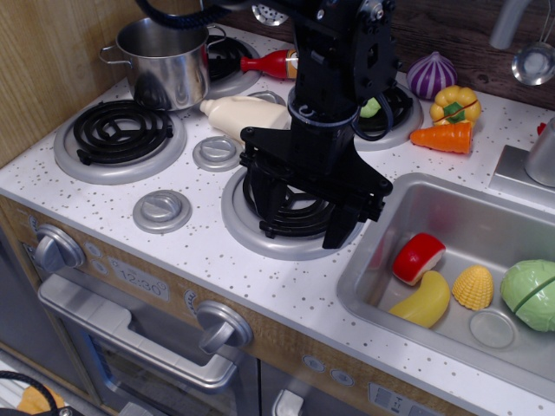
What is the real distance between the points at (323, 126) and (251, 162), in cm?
7.5
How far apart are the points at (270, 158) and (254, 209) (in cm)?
4.2
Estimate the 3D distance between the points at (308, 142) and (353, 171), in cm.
3.7
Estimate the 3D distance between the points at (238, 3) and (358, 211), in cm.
17.0
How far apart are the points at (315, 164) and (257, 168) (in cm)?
4.3
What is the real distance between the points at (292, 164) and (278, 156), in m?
0.01
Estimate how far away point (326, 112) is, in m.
0.28
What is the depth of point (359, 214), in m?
0.33
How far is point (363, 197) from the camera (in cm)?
32.8
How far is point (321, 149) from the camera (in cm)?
30.7
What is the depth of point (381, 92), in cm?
28.8
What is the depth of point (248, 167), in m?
0.34
